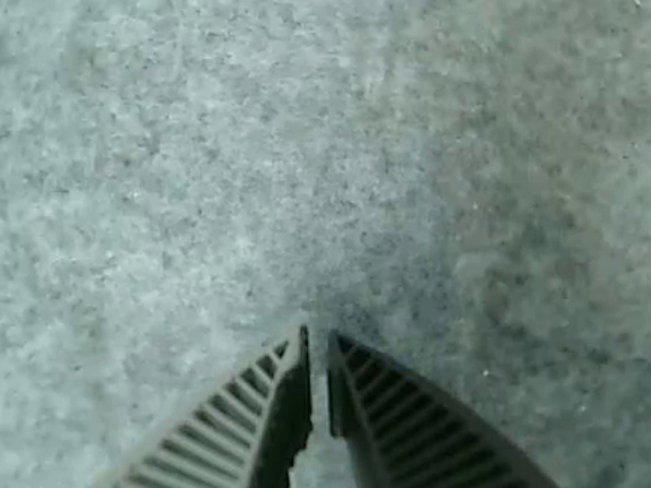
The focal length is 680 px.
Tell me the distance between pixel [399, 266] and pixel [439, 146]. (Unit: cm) 2.5
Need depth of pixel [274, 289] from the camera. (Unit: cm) 12.8
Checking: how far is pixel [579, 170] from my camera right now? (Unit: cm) 12.7
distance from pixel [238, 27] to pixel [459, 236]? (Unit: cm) 6.0
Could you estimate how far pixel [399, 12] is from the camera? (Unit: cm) 13.4
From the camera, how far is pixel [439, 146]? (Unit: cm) 13.0
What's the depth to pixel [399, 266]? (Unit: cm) 12.7
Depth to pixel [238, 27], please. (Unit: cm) 13.6
